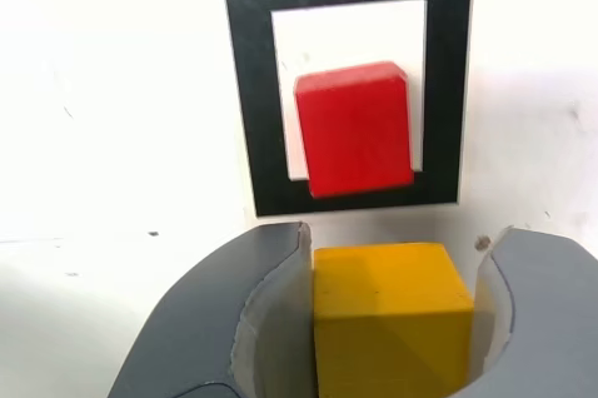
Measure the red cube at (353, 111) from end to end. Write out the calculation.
Real size ~ 4.8 cm
Opposite edges: (347, 68), (366, 191)
Size in the image = sqrt((366 - 347)**2 + (191 - 68)**2) = 124 px
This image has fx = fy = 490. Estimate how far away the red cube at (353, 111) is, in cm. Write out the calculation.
Distance from the camera = focal length * real size / size in the image = 490 * 4.8 / 124 = 19.0 cm
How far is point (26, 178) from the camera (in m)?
0.230
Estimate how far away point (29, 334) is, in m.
0.276
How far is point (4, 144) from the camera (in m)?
0.223
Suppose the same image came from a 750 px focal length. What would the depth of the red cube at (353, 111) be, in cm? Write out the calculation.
Distance from the camera = focal length * real size / size in the image = 750 * 4.8 / 124 = 29.0 cm
